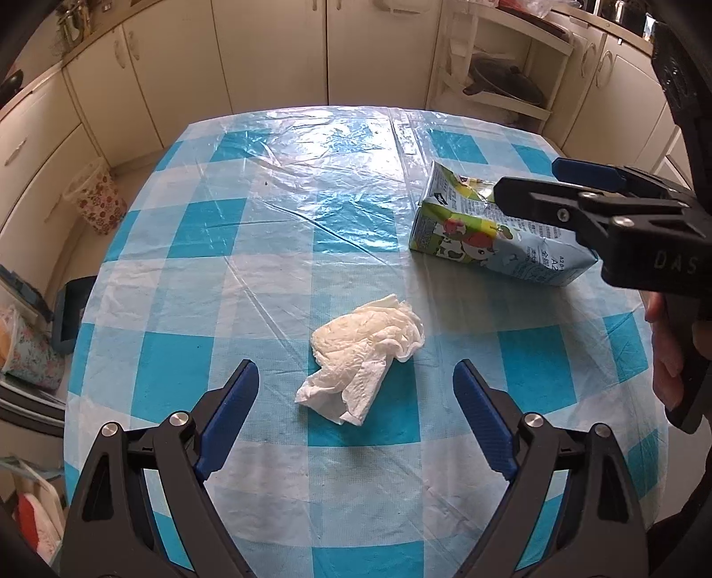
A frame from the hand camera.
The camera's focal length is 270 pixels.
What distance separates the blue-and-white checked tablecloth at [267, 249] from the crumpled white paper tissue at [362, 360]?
around 98 millimetres

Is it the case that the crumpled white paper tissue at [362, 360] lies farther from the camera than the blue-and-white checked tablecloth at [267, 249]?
no

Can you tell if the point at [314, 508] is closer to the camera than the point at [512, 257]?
yes

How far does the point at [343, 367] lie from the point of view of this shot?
around 118 millimetres

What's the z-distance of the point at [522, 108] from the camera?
around 603 millimetres

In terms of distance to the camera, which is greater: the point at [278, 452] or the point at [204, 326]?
the point at [204, 326]

